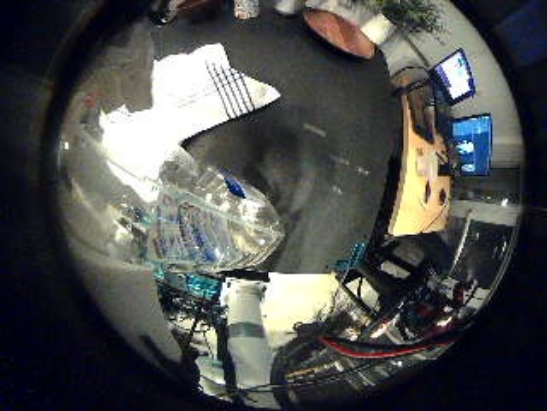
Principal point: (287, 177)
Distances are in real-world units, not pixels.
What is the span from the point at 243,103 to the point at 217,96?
0.05 metres

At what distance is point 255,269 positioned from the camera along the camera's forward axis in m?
0.23

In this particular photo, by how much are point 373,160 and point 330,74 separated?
0.25 m

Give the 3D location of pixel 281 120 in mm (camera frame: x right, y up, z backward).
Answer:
(-18, 102, -237)

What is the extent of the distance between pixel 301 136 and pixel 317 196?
12.5 centimetres

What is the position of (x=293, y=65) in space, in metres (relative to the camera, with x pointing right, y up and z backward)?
(0.006, 0.249, -0.241)

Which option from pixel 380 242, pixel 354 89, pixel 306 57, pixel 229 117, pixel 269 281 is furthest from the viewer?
pixel 380 242

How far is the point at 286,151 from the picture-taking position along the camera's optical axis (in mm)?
241

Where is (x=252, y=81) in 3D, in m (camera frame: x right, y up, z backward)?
(-0.068, 0.163, -0.191)

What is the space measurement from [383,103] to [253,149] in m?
0.42

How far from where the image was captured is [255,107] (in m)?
0.21

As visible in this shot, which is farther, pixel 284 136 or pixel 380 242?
pixel 380 242

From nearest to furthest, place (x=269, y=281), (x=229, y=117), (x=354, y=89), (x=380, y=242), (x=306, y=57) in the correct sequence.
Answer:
(x=229, y=117)
(x=306, y=57)
(x=354, y=89)
(x=269, y=281)
(x=380, y=242)

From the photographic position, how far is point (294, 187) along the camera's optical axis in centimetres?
24.7

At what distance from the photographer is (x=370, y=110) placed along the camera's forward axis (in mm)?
299

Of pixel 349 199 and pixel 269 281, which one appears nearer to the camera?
pixel 349 199

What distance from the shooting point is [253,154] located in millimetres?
225

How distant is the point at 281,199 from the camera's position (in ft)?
0.79

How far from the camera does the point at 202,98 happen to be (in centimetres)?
17.3

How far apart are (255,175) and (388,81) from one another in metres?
0.58

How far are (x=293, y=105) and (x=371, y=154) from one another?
0.763 ft

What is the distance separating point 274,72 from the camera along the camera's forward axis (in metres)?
0.23

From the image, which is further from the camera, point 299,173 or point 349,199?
point 349,199
